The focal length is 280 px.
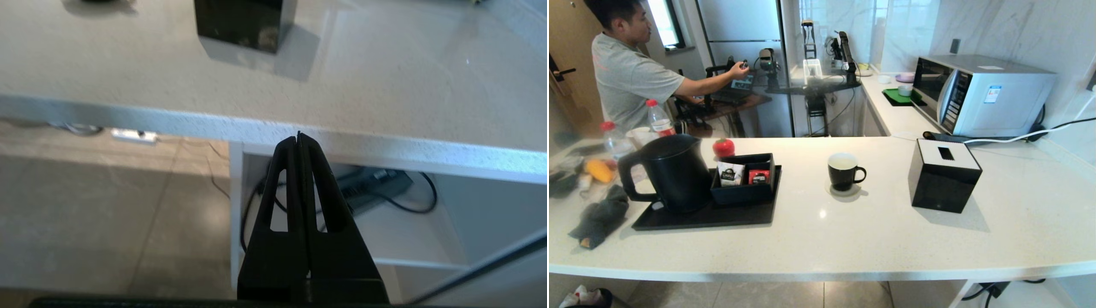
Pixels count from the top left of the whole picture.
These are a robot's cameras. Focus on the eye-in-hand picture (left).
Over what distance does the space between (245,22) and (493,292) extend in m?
0.746

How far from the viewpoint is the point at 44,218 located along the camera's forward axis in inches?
42.60

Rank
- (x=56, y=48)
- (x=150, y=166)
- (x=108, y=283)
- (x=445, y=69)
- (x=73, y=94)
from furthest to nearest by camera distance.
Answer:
1. (x=150, y=166)
2. (x=108, y=283)
3. (x=445, y=69)
4. (x=56, y=48)
5. (x=73, y=94)

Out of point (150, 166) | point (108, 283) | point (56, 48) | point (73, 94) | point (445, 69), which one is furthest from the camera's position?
point (150, 166)

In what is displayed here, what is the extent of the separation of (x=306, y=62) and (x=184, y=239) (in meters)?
0.951

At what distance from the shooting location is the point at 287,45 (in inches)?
15.20

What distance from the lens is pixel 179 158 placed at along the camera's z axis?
130.9 cm

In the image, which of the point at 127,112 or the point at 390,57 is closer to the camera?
the point at 127,112

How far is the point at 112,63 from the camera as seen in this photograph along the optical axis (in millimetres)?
324

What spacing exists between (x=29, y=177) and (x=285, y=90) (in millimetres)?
1376

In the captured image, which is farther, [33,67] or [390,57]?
[390,57]

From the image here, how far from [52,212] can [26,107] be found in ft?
3.468

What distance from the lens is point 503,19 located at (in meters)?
0.535

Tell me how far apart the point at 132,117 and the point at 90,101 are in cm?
4.4

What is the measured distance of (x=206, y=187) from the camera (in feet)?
4.068

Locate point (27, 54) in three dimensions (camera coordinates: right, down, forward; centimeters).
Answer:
(-28.8, -11.4, 31.9)

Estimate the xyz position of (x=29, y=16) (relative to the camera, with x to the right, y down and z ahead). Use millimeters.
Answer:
(-327, -182, 367)

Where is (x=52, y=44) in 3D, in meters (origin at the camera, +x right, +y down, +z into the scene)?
(-0.272, -0.132, 0.335)

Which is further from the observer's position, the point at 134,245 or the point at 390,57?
the point at 134,245

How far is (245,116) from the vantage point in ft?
0.967

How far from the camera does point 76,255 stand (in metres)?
1.019

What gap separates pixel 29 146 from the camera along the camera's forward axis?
4.155ft

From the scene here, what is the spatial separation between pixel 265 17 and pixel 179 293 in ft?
3.232
